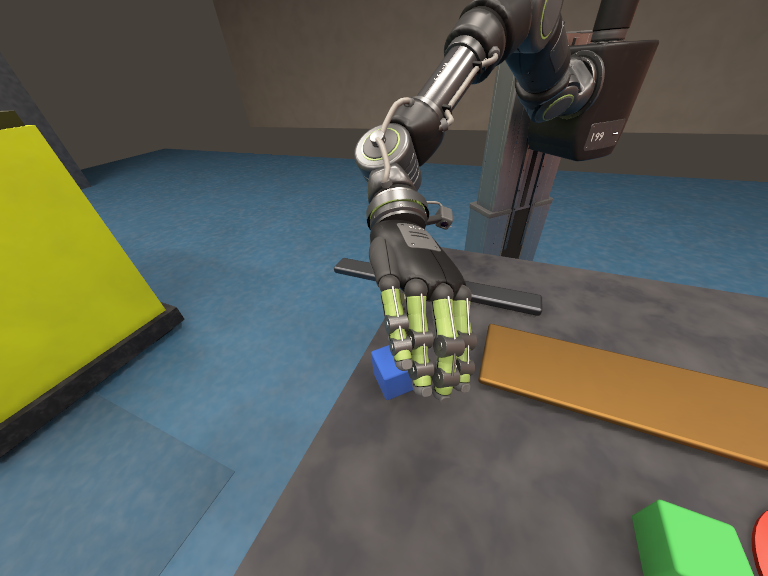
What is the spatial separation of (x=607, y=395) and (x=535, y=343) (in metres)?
0.088

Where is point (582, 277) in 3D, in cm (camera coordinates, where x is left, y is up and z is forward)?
(-34.7, 1.8, 49.9)

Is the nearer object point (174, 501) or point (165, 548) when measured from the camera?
point (165, 548)

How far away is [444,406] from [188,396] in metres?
1.512

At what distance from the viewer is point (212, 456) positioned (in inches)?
45.51

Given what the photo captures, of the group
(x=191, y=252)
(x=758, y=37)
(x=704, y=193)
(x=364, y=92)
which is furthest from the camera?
(x=364, y=92)

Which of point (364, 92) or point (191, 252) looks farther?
point (364, 92)

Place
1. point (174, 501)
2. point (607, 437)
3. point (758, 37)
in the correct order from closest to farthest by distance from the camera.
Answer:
point (607, 437), point (174, 501), point (758, 37)

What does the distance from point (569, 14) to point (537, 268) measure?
664.5 cm

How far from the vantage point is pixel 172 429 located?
125.4 cm

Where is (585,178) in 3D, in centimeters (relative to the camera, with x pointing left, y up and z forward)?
(-243.3, 132.2, 344.8)

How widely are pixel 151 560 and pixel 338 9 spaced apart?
8181 mm

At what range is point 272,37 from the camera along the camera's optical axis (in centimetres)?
661.6

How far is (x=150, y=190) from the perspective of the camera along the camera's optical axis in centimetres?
399.1

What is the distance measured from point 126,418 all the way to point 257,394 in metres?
0.578

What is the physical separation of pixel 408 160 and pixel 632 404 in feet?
1.144

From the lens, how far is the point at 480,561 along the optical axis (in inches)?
8.82

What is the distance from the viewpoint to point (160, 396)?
4.552ft

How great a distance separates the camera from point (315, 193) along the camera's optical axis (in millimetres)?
3537

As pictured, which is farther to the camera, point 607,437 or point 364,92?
point 364,92

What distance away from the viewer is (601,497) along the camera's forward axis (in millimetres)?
252

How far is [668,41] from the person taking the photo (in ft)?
14.522

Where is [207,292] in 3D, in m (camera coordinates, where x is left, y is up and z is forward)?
(1.258, -0.032, 2.035)
